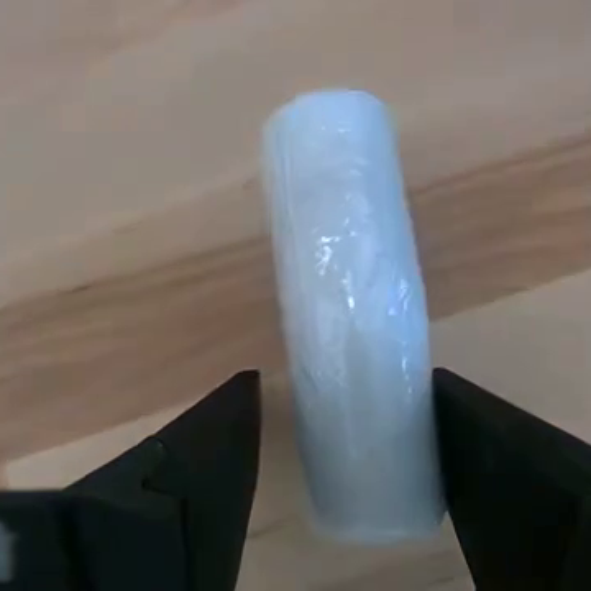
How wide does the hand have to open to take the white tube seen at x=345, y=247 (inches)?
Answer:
1in
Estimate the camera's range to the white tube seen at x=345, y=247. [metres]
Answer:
0.09m
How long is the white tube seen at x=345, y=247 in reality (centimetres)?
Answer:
8cm
